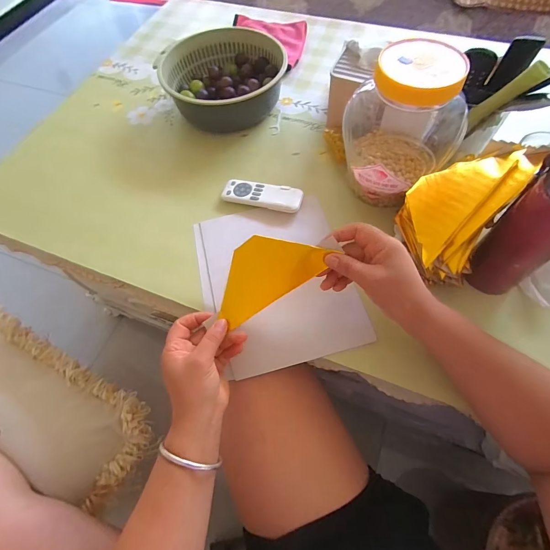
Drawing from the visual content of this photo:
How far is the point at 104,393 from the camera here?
55.1cm

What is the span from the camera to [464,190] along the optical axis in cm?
37.7

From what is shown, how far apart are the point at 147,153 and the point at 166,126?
0.081 metres

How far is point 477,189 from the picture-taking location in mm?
367

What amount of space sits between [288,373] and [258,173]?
1.106 feet

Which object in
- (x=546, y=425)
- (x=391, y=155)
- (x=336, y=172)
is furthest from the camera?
(x=336, y=172)

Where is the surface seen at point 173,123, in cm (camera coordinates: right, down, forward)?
(-19.7, -29.4, 61.5)

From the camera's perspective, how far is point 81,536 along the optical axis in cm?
43.0

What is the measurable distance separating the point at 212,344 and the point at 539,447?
1.071 ft

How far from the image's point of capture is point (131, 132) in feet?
1.950

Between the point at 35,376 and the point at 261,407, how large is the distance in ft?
1.366

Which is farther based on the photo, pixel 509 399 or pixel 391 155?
pixel 391 155

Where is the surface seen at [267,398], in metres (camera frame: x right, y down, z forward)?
(-0.009, 0.159, 0.407)

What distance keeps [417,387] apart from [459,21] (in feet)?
3.861

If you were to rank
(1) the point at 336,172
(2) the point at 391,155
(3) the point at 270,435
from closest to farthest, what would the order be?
1. (3) the point at 270,435
2. (2) the point at 391,155
3. (1) the point at 336,172

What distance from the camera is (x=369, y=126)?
1.628 ft

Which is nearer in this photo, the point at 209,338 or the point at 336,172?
the point at 209,338

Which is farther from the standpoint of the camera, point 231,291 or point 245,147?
point 245,147

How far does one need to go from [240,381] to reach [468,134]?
0.480 m

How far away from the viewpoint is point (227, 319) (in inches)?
15.19

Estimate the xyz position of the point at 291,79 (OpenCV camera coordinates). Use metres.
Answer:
(0.034, -0.413, 0.670)

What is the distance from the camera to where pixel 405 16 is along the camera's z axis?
1.022 metres

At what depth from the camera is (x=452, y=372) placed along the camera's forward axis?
1.080 feet
